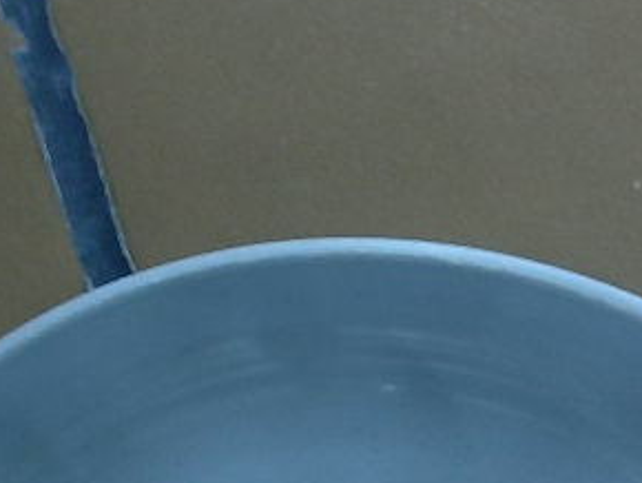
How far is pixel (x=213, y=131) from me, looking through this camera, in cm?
18.4
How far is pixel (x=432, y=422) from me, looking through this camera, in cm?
16.2
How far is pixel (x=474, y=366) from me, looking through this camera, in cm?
15.7
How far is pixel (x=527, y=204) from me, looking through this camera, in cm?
17.3
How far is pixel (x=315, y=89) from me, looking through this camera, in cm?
18.3
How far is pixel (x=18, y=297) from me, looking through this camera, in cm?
18.5
